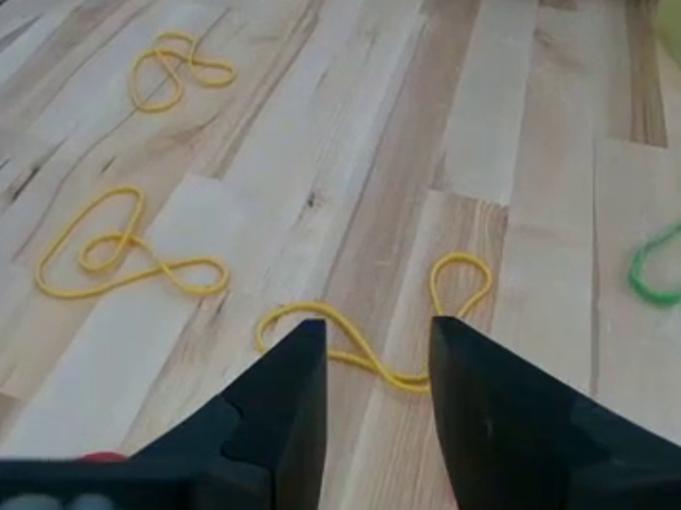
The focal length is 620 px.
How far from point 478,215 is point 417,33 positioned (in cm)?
18.9

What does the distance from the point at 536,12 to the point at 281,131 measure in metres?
0.246

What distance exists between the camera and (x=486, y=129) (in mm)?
382

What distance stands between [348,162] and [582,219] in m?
0.131

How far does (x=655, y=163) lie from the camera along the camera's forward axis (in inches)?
14.39

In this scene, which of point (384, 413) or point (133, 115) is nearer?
point (384, 413)

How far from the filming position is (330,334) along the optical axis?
10.97 inches

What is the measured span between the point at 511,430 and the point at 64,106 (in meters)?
0.381

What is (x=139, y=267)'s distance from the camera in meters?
0.300

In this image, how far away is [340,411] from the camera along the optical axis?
10.00 inches

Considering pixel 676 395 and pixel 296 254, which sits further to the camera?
pixel 296 254

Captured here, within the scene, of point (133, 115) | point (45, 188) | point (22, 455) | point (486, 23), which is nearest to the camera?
point (22, 455)

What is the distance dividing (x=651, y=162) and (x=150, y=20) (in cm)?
35.7

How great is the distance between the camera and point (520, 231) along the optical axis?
32.5 centimetres

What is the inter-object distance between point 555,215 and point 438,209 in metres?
0.063

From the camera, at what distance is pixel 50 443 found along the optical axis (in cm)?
24.0

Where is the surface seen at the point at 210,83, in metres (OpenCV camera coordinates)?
(-0.086, -0.113, 0.403)

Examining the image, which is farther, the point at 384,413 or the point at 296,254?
the point at 296,254

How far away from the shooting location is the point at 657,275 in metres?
0.309

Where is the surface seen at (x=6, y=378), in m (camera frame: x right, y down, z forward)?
(-0.140, 0.052, 0.257)

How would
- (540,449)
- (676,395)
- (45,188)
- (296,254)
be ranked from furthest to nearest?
(45,188), (296,254), (676,395), (540,449)

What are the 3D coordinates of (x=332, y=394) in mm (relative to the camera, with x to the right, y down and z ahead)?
(-3, 57, 259)

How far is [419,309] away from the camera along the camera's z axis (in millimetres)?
290
